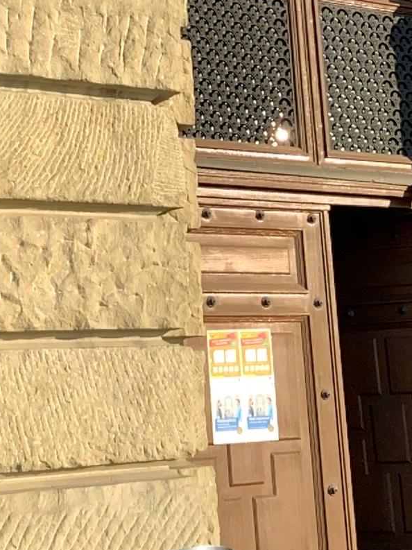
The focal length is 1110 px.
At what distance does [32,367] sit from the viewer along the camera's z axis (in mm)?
4240

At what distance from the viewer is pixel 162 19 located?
4.73m

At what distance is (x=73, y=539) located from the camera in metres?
4.22

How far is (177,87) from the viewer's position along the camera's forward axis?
15.5 ft

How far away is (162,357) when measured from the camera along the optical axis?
4.53m

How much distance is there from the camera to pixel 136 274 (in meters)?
4.52

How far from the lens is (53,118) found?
441 cm

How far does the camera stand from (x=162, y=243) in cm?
458
